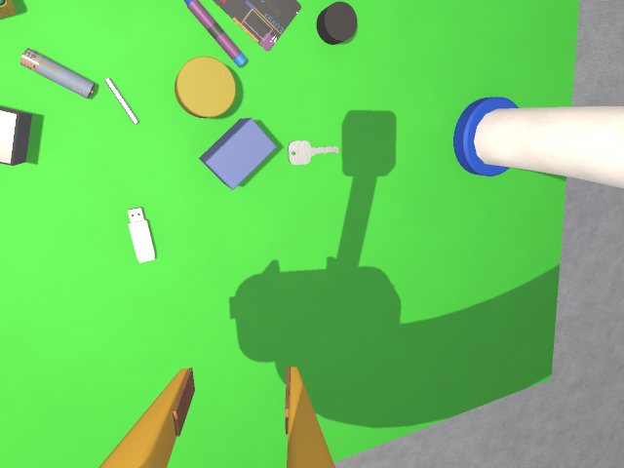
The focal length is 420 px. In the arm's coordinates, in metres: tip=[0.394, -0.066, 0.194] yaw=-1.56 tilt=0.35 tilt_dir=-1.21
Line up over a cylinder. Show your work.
Cylinder: pixel (205, 87)
Going straight down, the gripper lands at: (186, 230)
Error right in the picture ≈ 0.021 m
Error up in the picture ≈ 0.129 m
Picture right, in the arm's axes = (cos(yaw), sin(yaw)) = (cos(-1.56), sin(-1.56)) = (0.011, -1.000)
Picture up, in the arm's axes = (-sin(yaw), cos(yaw)) = (1.000, 0.011)
Move = error right · picture right + error up · picture up = 0.021 · (0.011, -1.000) + 0.129 · (1.000, 0.011) = (0.129, -0.020) m
Target = tip + move = (0.394, -0.066) + (0.129, -0.020) = (0.523, -0.086) m
Length of the move = √(0.129² + (-0.020)²) = 0.131 m
Lined up to begin with (within 0.02 m)? 0.131 ≥ 0.02, so no
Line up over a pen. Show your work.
Pen: pixel (215, 31)
Going straight down, the gripper lands at: (186, 230)
Error right in the picture ≈ 0.037 m
Error up in the picture ≈ 0.177 m
Picture right, in the arm's axes = (cos(yaw), sin(yaw)) = (cos(-1.56), sin(-1.56)) = (0.011, -1.000)
Picture up, in the arm's axes = (-sin(yaw), cos(yaw)) = (1.000, 0.011)
Move = error right · picture right + error up · picture up = 0.037 · (0.011, -1.000) + 0.177 · (1.000, 0.011) = (0.177, -0.035) m
Target = tip + move = (0.394, -0.066) + (0.177, -0.035) = (0.571, -0.101) m
Length of the move = √(0.177² + (-0.035)²) = 0.180 m
Lined up to begin with (within 0.02 m)? 0.180 ≥ 0.02, so no
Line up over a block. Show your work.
Block: pixel (238, 152)
Going straight down, the gripper lands at: (186, 230)
Error right in the picture ≈ 0.044 m
Error up in the picture ≈ 0.076 m
Picture right, in the arm's axes = (cos(yaw), sin(yaw)) = (cos(-1.56), sin(-1.56)) = (0.011, -1.000)
Picture up, in the arm's axes = (-sin(yaw), cos(yaw)) = (1.000, 0.011)
Move = error right · picture right + error up · picture up = 0.044 · (0.011, -1.000) + 0.076 · (1.000, 0.011) = (0.076, -0.043) m
Target = tip + move = (0.394, -0.066) + (0.076, -0.043) = (0.470, -0.109) m
Length of the move = √(0.076² + (-0.043)²) = 0.087 m
Lined up to begin with (within 0.02 m)? 0.087 ≥ 0.02, so no
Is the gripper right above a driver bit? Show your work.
Driver bit: pixel (121, 100)
Going straight down, the gripper lands at: (186, 230)
Error right in the picture ≈ -0.045 m
Error up in the picture ≈ 0.118 m
Picture right, in the arm's axes = (cos(yaw), sin(yaw)) = (cos(-1.56), sin(-1.56)) = (0.011, -1.000)
Picture up, in the arm's axes = (-sin(yaw), cos(yaw)) = (1.000, 0.011)
Move = error right · picture right + error up · picture up = -0.045 · (0.011, -1.000) + 0.118 · (1.000, 0.011) = (0.118, 0.046) m
Target = tip + move = (0.394, -0.066) + (0.118, 0.046) = (0.512, -0.020) m
Length of the move = √(0.118² + 0.046²) = 0.127 m
Lined up (within 0.02 m)? 0.127 ≥ 0.02, so no
